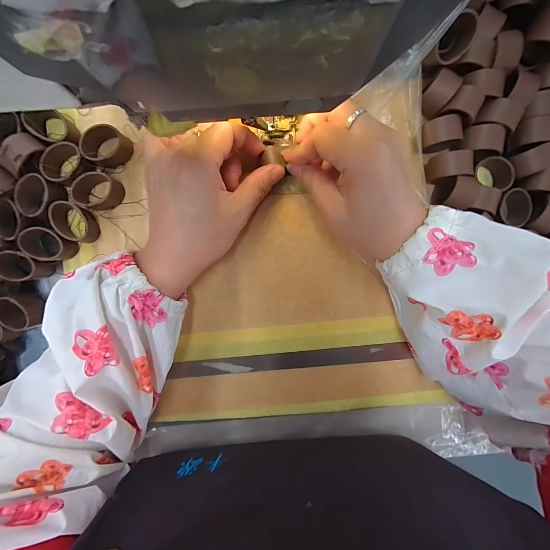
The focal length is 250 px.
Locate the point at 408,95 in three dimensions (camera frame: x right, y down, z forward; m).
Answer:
(0.100, -0.135, 0.188)

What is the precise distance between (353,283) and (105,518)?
0.228 meters

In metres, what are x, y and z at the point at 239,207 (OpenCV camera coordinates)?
(-0.025, -0.047, 0.174)

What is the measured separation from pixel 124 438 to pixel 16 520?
56mm

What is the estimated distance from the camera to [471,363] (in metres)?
0.160

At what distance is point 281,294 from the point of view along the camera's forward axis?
21.9 cm

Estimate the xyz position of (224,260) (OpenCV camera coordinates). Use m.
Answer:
(-0.044, -0.013, 0.215)

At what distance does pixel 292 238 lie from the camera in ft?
0.707

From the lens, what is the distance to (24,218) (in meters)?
0.186

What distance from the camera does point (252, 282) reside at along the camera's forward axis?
0.711 ft

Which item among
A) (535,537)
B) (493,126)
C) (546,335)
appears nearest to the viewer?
(535,537)

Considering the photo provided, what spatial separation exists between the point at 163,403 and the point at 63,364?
102 millimetres

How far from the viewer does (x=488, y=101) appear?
18.8cm

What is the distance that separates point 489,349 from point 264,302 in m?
0.154

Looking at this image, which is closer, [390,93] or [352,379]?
[390,93]

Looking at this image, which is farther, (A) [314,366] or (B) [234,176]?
(A) [314,366]

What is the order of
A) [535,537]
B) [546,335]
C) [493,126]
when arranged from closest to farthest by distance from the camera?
[535,537] < [546,335] < [493,126]

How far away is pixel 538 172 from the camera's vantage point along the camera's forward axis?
7.55 inches

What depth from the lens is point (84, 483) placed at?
0.160 meters

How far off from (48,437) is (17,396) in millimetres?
32

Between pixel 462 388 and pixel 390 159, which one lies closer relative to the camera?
pixel 390 159

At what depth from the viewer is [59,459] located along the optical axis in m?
0.156

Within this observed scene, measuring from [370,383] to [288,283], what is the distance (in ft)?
0.390
